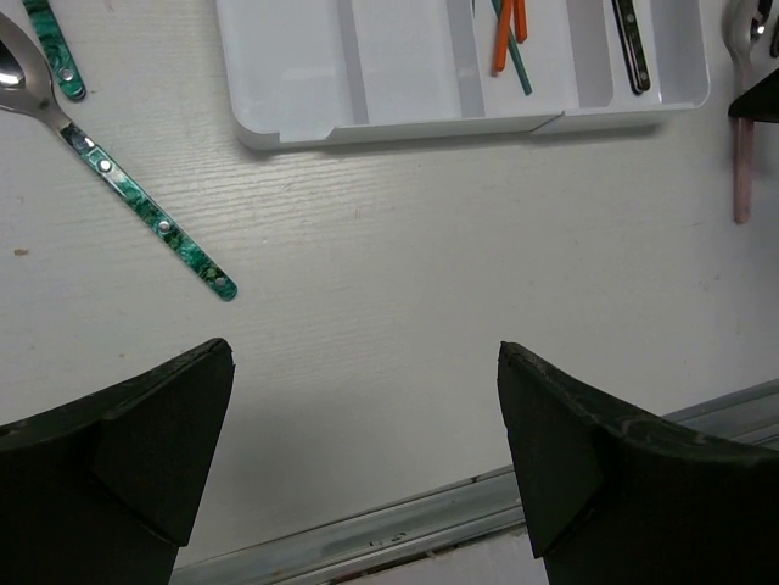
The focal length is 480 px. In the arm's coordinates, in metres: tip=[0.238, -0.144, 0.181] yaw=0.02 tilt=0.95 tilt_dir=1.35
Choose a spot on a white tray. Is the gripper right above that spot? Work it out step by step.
White tray: at (325, 72)
Where the gripper would land: (289, 327)
Gap right in the picture ≈ 0.020 m
Gap up in the picture ≈ 0.167 m
Picture right, in the arm's axes = (cos(yaw), sin(yaw)) = (cos(0.02), sin(0.02)) = (1.000, 0.020)
Picture up, in the arm's axes = (-sin(yaw), cos(yaw)) = (-0.020, 1.000)
Move = gap right × picture right + gap up × picture up = 0.020 × (1.000, 0.020) + 0.167 × (-0.020, 1.000) = (0.017, 0.167) m
Target = tip + move = (0.238, -0.144) + (0.017, 0.167) = (0.255, 0.023) m
Length of the move = √(0.017² + 0.167²) = 0.168 m
Lined up (within 0.02 m)? 0.168 ≥ 0.02, so no
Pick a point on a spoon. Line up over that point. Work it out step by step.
Spoon: at (26, 78)
Where the gripper would land: (289, 327)
Gap right in the picture ≈ -0.148 m
Gap up in the picture ≈ 0.139 m
Picture right, in the arm's axes = (cos(yaw), sin(yaw)) = (cos(0.02), sin(0.02)) = (1.000, 0.020)
Picture up, in the arm's axes = (-sin(yaw), cos(yaw)) = (-0.020, 1.000)
Move = gap right × picture right + gap up × picture up = -0.148 × (1.000, 0.020) + 0.139 × (-0.020, 1.000) = (-0.151, 0.136) m
Target = tip + move = (0.238, -0.144) + (-0.151, 0.136) = (0.087, -0.008) m
Length of the move = √((-0.151)² + 0.136²) = 0.203 m
Lined up already (within 0.02 m)? 0.203 ≥ 0.02, so no
